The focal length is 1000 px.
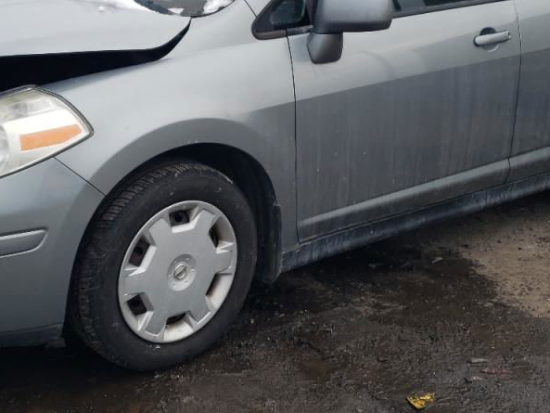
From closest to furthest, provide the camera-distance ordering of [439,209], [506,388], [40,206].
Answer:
[40,206] < [506,388] < [439,209]

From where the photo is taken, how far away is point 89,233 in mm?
3023

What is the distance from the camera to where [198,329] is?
3.38m

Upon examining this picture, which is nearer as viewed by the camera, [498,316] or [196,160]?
[196,160]

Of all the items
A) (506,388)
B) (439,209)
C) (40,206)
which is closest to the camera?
(40,206)

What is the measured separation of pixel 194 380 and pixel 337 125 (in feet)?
3.34

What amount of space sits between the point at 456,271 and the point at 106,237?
6.14 feet

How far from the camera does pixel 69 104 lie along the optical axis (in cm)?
297

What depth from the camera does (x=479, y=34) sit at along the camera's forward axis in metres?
4.02

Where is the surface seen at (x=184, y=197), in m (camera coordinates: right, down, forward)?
(-0.29, -0.03, 3.17)

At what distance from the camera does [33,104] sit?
2.96m

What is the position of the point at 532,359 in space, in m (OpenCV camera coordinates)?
(0.91, 0.53, 3.61)

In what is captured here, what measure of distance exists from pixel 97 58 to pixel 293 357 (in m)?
1.24

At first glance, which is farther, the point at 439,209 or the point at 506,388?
the point at 439,209

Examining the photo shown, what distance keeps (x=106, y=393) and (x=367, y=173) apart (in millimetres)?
1256

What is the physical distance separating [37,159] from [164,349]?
792mm

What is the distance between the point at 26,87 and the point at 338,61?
1.13 metres

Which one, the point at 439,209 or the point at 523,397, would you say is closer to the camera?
the point at 523,397

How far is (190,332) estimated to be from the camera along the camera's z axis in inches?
132

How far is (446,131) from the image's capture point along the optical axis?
3977 mm

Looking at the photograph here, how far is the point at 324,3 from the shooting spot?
335cm

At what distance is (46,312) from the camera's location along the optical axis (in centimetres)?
299

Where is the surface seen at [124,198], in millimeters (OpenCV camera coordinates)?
(-459, -26, 3039)
